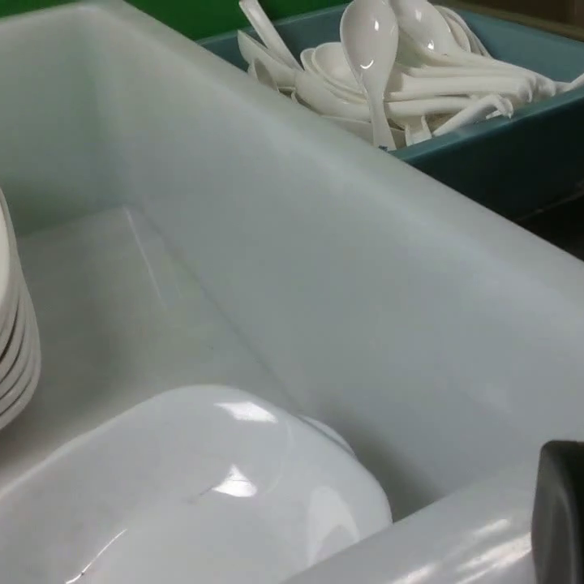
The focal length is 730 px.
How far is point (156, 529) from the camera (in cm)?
27.3
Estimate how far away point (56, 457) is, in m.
0.274
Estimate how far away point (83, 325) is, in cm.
45.8
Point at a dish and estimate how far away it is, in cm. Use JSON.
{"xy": [179, 495], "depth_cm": 28.0}
